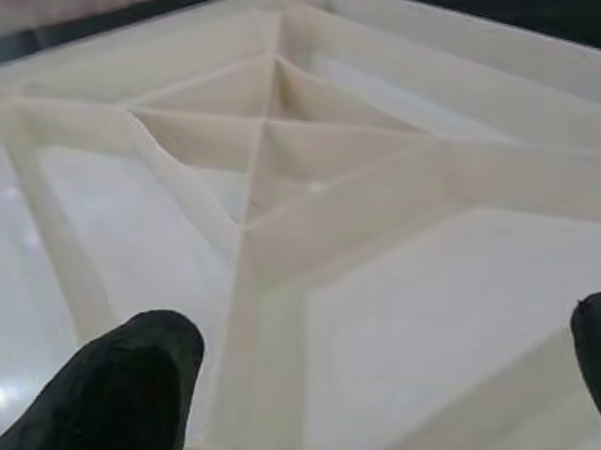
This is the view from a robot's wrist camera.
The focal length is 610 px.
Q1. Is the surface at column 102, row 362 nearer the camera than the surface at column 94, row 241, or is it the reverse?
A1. Should be the surface at column 102, row 362.

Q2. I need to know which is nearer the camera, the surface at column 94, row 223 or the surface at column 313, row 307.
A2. It's the surface at column 313, row 307.

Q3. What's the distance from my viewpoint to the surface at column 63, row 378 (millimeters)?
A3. Close to 76 mm.

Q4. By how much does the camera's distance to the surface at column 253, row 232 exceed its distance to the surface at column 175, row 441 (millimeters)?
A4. My estimate is 117 mm.

